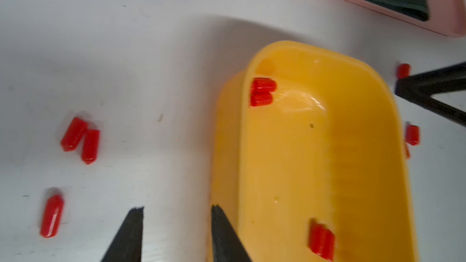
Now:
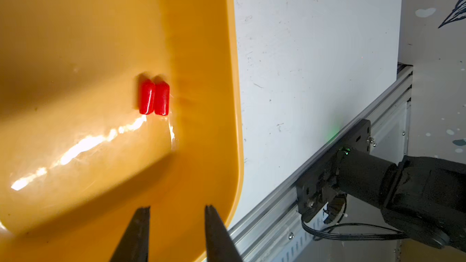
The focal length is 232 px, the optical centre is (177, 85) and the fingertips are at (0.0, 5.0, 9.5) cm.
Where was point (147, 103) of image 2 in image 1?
[318, 243]
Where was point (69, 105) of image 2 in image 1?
[268, 224]
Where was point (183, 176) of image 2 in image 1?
out of view
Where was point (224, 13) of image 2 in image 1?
[402, 195]
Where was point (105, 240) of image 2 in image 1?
out of view
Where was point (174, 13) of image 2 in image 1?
[344, 180]
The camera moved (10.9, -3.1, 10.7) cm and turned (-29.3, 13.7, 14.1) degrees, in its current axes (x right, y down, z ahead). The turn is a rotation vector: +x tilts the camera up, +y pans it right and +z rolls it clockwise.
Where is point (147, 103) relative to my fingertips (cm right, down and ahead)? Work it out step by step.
Same point in image 1: (318, 243)
Lens distortion: small
With the camera's turn undone = (318, 243) rotated by (29.3, -13.7, -14.1) degrees = (250, 76)
Disparity in x = 250 - 147 = 103 px
Pixels from centre = 250 - 177 = 73 px
Depth = (focal length * move right - pixels from centre * move ahead) / disparity = (232 * 10.9 - 73 * 10.7) / 103 = (2528.8 - 781.1) / 103 = 1747.7 / 103 = 17.0 cm
Right of the camera = (x - centre x) * depth / focal length = (147 - 177) * 17.0 / 232 = -2.2 cm
Down from the camera = (y - centre y) * depth / focal length = (103 - 85) * 17.0 / 232 = 1.3 cm
Offset = (right, down, depth) - fingertips = (-2.2, 1.3, 17.0) - (0.0, 5.0, 9.5) = (-2.2, -3.7, 7.5) cm
Is that point where the fingertips would close? no
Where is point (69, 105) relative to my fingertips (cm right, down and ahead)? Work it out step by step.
Same point in image 1: (268, 224)
Lens distortion: small
With the camera's turn undone = (268, 224) rotated by (29.3, -13.7, -14.1) degrees = (213, 74)
Disparity in x = 213 - 69 = 144 px
Pixels from centre = 213 - 177 = 36 px
Depth = (focal length * move right - pixels from centre * move ahead) / disparity = (232 * 10.9 - 36 * 10.7) / 144 = (2528.8 - 385.2) / 144 = 2143.6 / 144 = 14.9 cm
Right of the camera = (x - centre x) * depth / focal length = (69 - 177) * 14.9 / 232 = -6.9 cm
Down from the camera = (y - centre y) * depth / focal length = (105 - 85) * 14.9 / 232 = 1.3 cm
Offset = (right, down, depth) - fingertips = (-6.9, 1.3, 14.9) - (0.0, 5.0, 9.5) = (-6.9, -3.7, 5.4) cm
Is that point where the fingertips would close? no
